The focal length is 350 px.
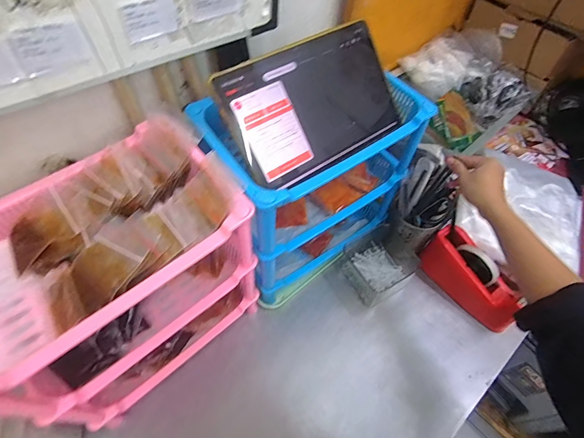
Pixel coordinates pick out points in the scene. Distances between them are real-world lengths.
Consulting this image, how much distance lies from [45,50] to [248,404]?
0.577 meters

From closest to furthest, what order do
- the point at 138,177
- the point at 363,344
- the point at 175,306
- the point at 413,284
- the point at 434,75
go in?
the point at 138,177 < the point at 175,306 < the point at 363,344 < the point at 413,284 < the point at 434,75

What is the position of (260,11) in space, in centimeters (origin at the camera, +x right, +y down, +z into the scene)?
(-4.4, -29.0, 48.4)

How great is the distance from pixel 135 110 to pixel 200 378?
45.8cm

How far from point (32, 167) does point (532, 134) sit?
110.2 centimetres

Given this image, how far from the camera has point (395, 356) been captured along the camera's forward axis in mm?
637

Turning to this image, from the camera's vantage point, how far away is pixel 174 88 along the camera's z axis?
1.674 feet

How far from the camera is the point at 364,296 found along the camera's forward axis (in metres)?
0.694

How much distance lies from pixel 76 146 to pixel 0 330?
0.255 meters

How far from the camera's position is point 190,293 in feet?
1.753

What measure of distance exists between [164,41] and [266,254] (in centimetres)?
30.4

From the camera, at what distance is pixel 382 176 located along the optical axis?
670mm

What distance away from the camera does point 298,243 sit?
54.3 cm

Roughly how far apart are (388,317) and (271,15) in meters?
0.559

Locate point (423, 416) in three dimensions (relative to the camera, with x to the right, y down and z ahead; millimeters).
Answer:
(217, 326, 580)

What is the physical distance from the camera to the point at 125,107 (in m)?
0.486

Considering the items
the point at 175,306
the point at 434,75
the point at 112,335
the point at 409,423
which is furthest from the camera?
the point at 434,75

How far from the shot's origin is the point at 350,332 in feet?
2.166

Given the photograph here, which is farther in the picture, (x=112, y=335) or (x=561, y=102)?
(x=561, y=102)

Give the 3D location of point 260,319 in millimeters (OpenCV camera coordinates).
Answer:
(-58, 189, 666)

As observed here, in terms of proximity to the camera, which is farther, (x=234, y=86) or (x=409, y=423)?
(x=409, y=423)

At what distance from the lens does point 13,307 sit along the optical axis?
0.380 meters

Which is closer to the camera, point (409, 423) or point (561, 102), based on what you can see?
point (409, 423)
